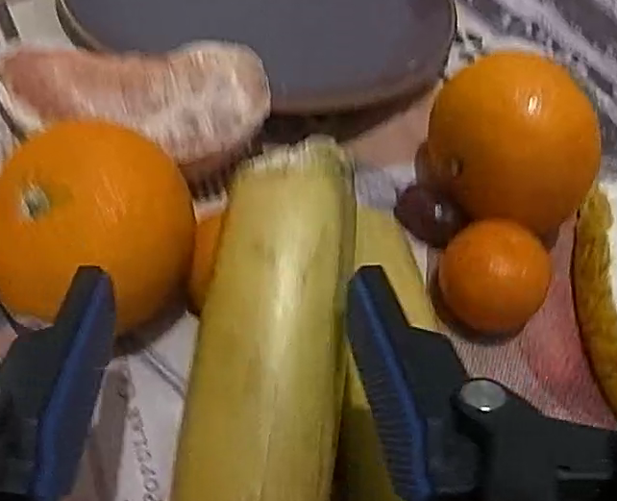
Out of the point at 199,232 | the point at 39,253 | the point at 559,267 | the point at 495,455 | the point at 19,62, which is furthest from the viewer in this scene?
the point at 559,267

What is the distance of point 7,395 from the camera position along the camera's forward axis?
7.6 centimetres

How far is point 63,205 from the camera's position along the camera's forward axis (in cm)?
13.8

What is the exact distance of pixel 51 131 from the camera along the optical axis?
5.86 inches

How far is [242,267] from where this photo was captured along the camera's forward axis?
13.9 cm

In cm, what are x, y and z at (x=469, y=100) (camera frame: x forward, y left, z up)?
(18.6, -5.4, 4.8)

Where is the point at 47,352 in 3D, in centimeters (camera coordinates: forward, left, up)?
(8.8, 4.1, -1.8)

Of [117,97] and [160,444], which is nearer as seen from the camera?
[160,444]

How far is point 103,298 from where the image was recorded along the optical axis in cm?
10.7

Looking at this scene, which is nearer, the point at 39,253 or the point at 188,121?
the point at 39,253

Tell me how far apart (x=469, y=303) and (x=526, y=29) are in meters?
0.195

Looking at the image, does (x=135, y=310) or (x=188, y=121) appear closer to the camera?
(x=135, y=310)

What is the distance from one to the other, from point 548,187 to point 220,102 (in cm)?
11.3

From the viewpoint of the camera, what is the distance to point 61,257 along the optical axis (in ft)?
0.448

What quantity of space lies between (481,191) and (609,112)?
139 millimetres

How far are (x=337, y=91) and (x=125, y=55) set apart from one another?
8.4 centimetres

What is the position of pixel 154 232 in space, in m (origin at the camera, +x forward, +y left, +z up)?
(0.147, 0.039, 0.004)

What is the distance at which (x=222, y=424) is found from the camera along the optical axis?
12.6 cm

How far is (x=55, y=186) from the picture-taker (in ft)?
0.458

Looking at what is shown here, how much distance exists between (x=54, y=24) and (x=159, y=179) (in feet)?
0.410

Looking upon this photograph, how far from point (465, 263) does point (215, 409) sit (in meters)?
0.092

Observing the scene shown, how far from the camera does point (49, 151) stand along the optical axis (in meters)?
0.144

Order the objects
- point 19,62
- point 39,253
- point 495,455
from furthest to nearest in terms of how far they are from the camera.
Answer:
point 19,62 > point 39,253 > point 495,455
